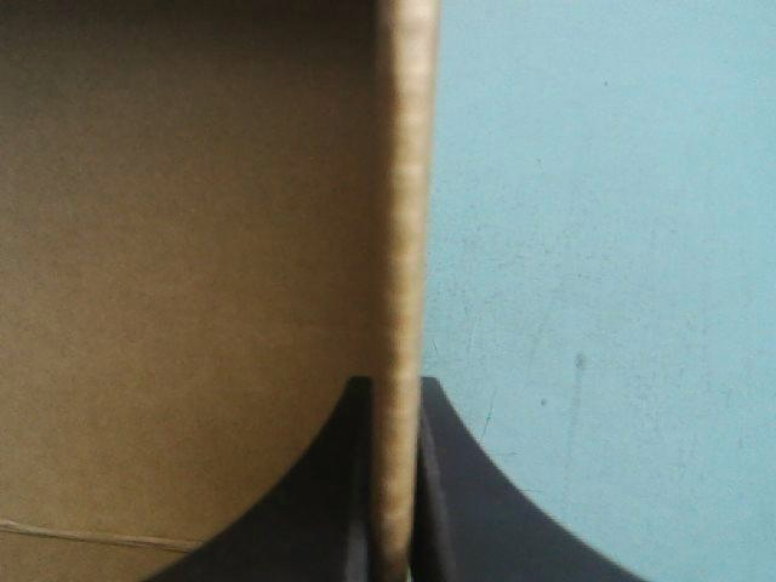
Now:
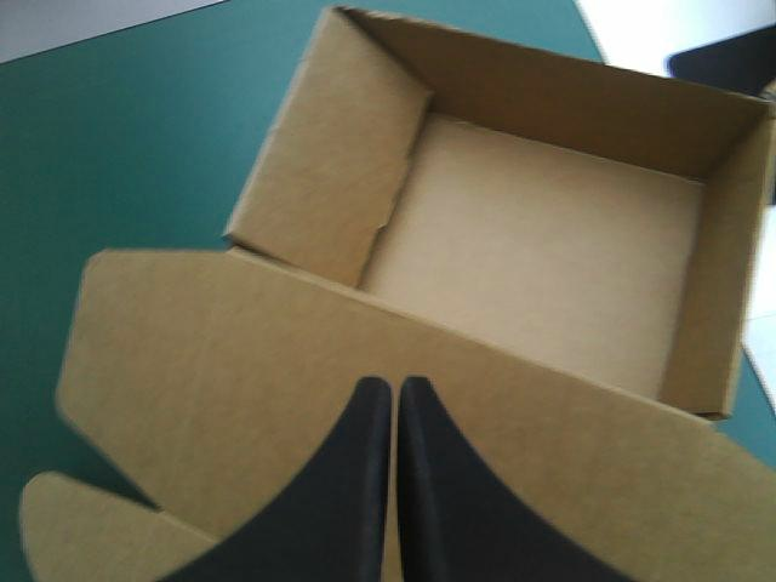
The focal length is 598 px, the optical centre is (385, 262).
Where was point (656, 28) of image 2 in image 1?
out of view
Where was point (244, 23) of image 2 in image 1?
out of view
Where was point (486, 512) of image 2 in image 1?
on the gripper
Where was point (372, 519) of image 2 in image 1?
on the gripper
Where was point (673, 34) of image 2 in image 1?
out of view
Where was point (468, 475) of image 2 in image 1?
on the gripper
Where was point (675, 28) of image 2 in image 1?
out of view
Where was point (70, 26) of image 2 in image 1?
out of view
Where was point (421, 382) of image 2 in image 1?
on the gripper
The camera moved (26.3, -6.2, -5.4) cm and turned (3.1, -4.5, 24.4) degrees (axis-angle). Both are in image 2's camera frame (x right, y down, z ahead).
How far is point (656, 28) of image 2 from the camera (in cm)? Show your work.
Match in image 1: out of view, so can't triangulate
Estimated depth ≈ 47.5 cm
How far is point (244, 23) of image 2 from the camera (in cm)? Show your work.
Match in image 1: out of view, so can't triangulate
Estimated depth ≈ 54.1 cm
